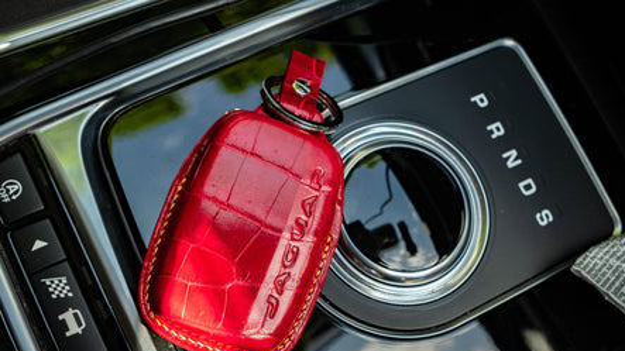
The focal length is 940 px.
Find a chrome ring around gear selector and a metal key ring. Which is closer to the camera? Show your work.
Chrome ring around gear selector: pixel (408, 214), depth ≈ 37.4 cm
Metal key ring: pixel (295, 117), depth ≈ 33.0 cm
Comparison: 33.0 < 37.4
Answer: metal key ring
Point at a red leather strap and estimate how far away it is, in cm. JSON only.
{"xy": [306, 78], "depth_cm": 34.2}
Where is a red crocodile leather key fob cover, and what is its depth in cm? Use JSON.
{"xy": [246, 233], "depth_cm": 31.8}
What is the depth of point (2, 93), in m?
0.346
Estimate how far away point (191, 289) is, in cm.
31.6
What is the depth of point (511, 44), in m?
0.398
